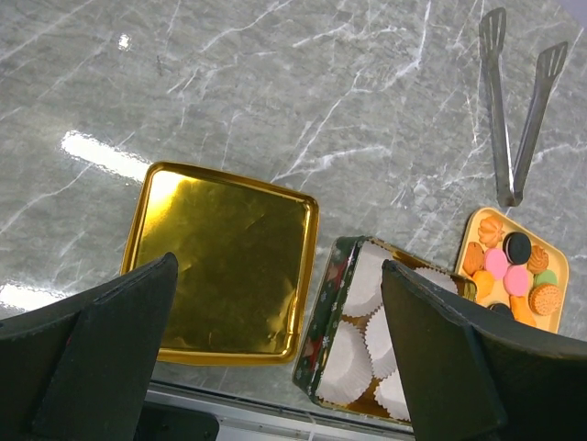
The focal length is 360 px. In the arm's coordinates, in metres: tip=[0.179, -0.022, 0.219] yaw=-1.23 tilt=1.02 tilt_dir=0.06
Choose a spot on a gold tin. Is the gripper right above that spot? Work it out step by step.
Gold tin: at (239, 233)
Where the gripper would land: (194, 256)
Gap right in the picture: about 0.044 m
Gap up in the picture: about 0.023 m
Picture right, in the arm's axes = (cos(yaw), sin(yaw)) = (cos(-1.23), sin(-1.23)) = (0.334, -0.942)
Picture up, in the arm's axes = (-sin(yaw), cos(yaw)) = (0.942, 0.334)
Move = gap right * picture right + gap up * picture up = 0.044 * (0.334, -0.942) + 0.023 * (0.942, 0.334) = (0.036, -0.034) m
Target = tip + move = (0.179, -0.022) + (0.036, -0.034) = (0.215, -0.056) m
Length of the move = sqrt(0.036^2 + (-0.034)^2) = 0.050 m
Lined up (within 0.02 m)? 0.050 >= 0.02, so no
